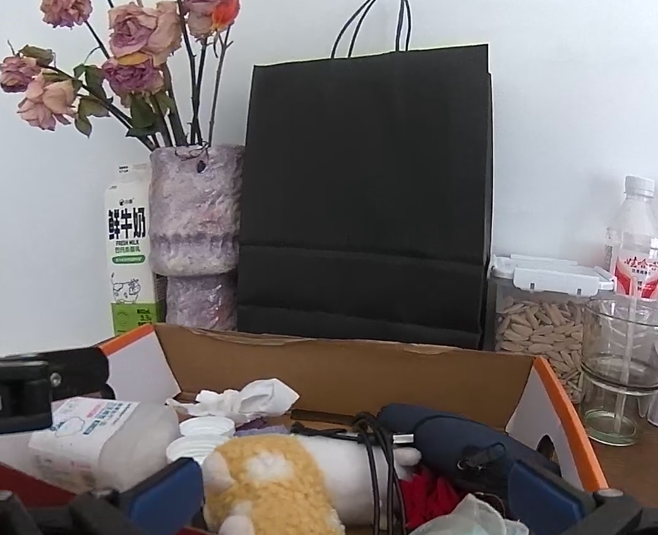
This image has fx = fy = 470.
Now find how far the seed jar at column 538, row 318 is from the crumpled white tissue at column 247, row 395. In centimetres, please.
Roughly 26.2 cm.
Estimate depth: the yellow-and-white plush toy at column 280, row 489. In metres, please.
The camera is 0.194 m from the yellow-and-white plush toy at column 280, row 489.
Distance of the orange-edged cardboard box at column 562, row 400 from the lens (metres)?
Around 0.246 m.
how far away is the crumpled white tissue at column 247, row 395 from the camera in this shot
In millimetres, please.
The depth is 350 mm.
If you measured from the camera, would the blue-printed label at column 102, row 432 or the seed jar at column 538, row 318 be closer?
That would be the blue-printed label.
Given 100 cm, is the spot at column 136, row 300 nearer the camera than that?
yes
